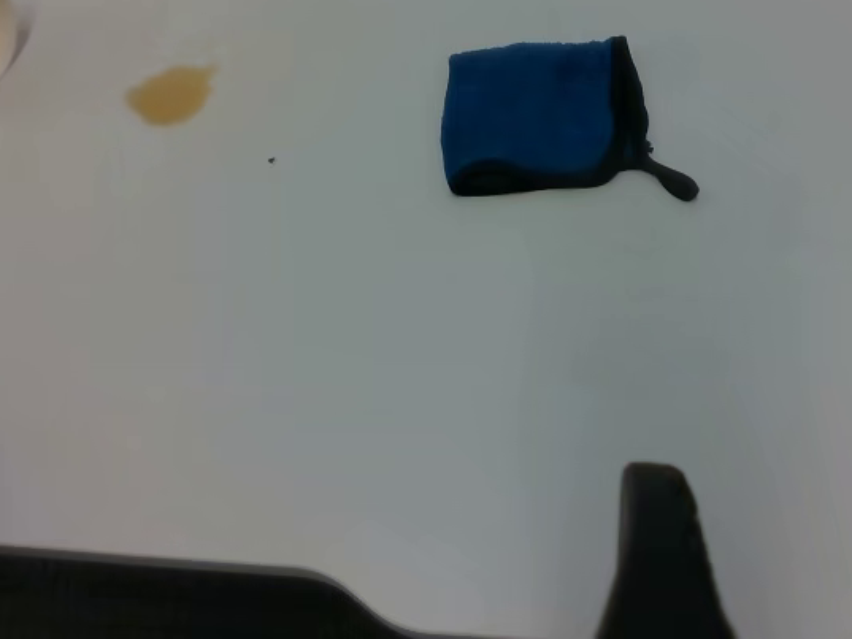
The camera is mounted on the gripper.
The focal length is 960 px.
Measure the width of the stain from the image. I need it in millimeters. Number only.
Answer:
50
distance camera the rag
I need it in millimeters. Number only.
Answer:
591
